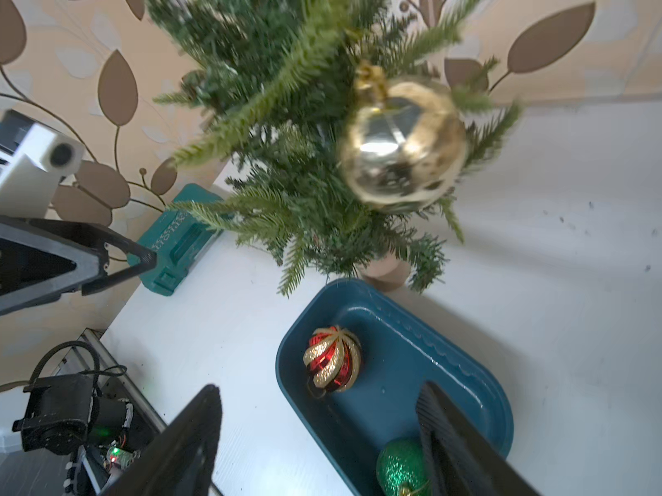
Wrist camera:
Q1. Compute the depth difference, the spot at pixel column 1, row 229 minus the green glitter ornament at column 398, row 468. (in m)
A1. Roughly -0.12 m

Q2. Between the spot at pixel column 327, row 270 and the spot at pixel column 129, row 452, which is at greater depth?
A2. The spot at pixel column 129, row 452

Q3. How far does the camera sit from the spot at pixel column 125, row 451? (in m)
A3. Roughly 0.44 m

